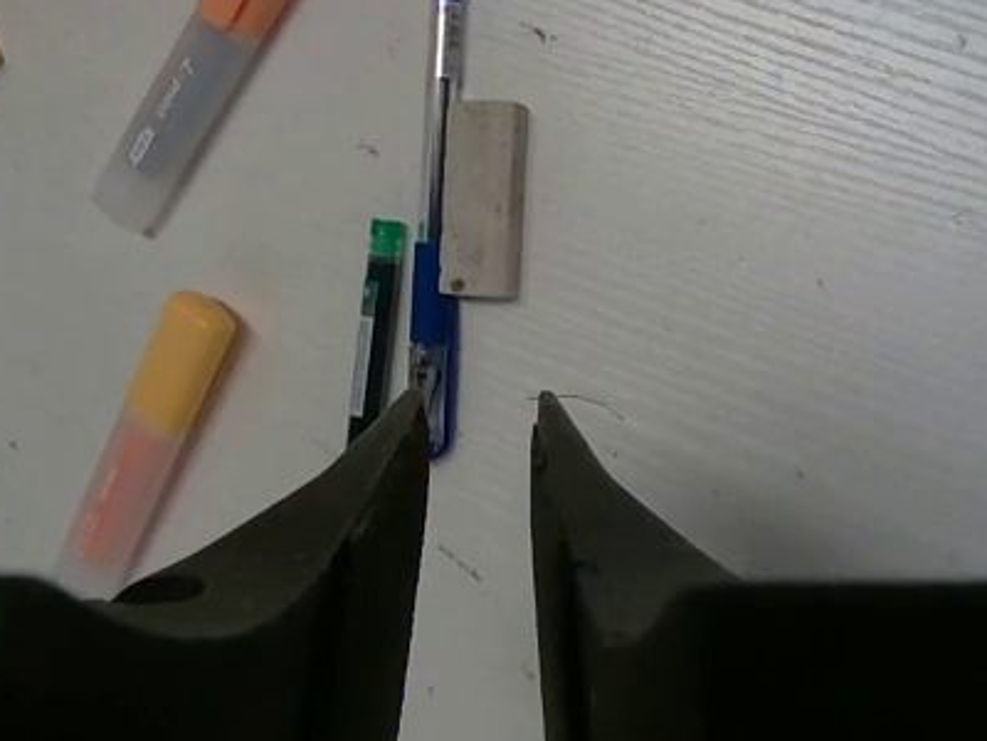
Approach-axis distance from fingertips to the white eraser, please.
Close to 12.6 cm.

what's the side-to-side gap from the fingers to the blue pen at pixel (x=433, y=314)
It comes to 1.9 cm left.

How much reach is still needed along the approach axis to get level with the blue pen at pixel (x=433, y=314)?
9.3 cm or so.

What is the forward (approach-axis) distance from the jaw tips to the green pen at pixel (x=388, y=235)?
11.5 cm or so.

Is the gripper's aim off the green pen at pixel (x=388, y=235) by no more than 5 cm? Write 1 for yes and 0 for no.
0

